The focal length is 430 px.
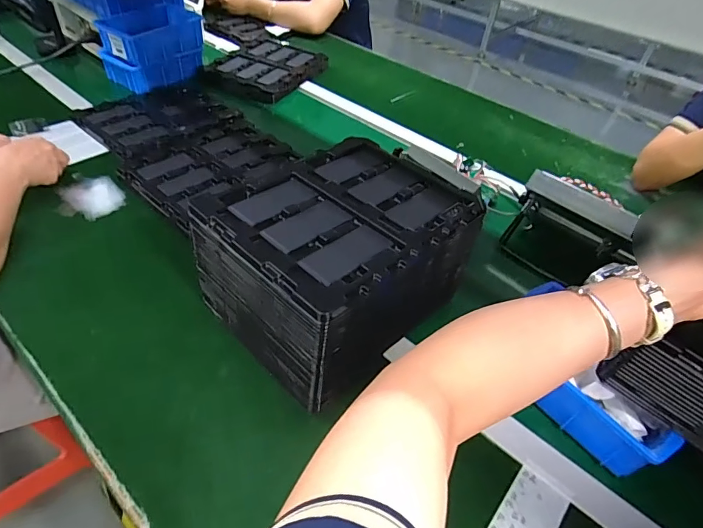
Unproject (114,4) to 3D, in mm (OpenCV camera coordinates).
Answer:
(-521, -568, 933)

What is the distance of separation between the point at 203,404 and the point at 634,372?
0.448 meters

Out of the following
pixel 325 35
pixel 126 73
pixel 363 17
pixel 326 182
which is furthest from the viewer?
pixel 363 17

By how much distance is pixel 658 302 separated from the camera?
0.326 m

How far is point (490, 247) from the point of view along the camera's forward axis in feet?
2.266

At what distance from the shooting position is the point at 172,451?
1.435 feet

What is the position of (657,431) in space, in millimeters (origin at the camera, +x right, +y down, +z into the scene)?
(305, 167, 446)

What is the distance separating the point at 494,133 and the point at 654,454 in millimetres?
717

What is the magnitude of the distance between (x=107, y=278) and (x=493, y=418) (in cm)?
53.5

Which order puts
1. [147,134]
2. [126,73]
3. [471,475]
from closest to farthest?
1. [471,475]
2. [147,134]
3. [126,73]

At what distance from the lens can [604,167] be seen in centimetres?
90.5

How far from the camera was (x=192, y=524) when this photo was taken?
1.270ft

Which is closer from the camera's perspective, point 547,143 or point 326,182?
point 326,182

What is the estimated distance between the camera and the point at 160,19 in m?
1.008

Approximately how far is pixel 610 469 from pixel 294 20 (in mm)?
1265

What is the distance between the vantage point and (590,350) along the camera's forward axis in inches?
12.63

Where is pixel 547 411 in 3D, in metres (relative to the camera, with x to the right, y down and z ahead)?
(0.221, 0.167, 0.500)

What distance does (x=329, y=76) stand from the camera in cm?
109.9

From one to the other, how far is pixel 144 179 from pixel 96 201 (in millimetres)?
80

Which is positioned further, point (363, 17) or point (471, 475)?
point (363, 17)

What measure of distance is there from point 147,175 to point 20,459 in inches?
37.06

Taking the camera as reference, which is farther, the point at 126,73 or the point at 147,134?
the point at 126,73

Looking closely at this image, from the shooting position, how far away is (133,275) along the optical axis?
596 mm
